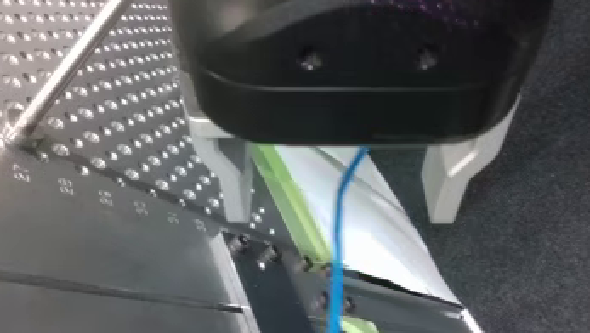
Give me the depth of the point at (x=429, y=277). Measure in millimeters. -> approximately 591 mm
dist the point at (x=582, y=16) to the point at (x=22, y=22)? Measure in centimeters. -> approximately 68.7 cm
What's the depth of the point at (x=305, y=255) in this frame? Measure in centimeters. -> approximately 35.4 cm
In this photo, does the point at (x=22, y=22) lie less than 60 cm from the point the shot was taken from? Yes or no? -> yes
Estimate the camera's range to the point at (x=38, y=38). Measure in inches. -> approximately 12.2 in
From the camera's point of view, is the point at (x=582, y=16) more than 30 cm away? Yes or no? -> yes
